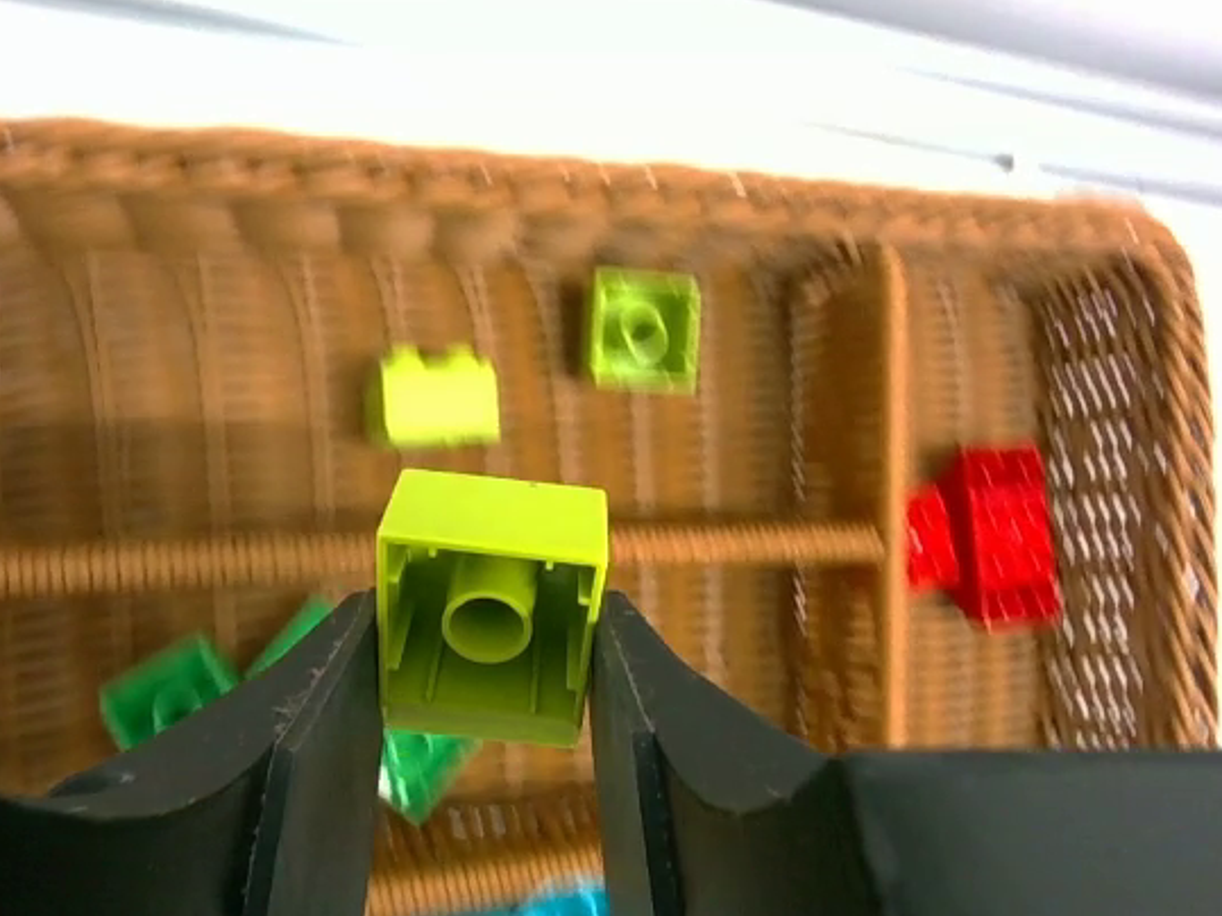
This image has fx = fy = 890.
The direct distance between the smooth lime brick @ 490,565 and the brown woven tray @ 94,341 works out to 17 cm.
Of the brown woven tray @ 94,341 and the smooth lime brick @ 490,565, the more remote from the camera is the brown woven tray.
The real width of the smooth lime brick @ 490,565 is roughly 3 cm.
